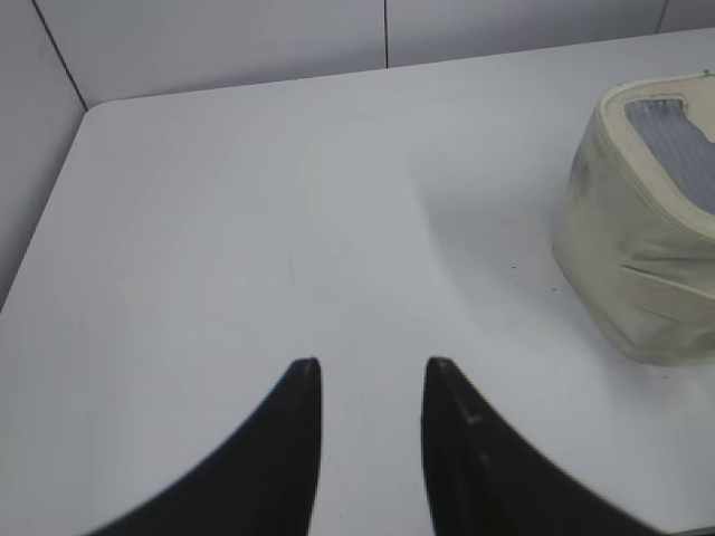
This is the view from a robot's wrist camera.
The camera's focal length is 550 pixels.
<question>Estimate the real-world distance between the bag at <642, 223> and the surface at <622, 295>. Give it in cm.</question>
<answer>6.4 cm</answer>
<question>Where along the depth axis is the surface at <504, 266>, counting from the camera? Give it in cm.</question>
<answer>46.7 cm</answer>
<question>Find the distance between the bag at <642, 223> and the camera. Give it in cm.</question>
<answer>32.7 cm</answer>
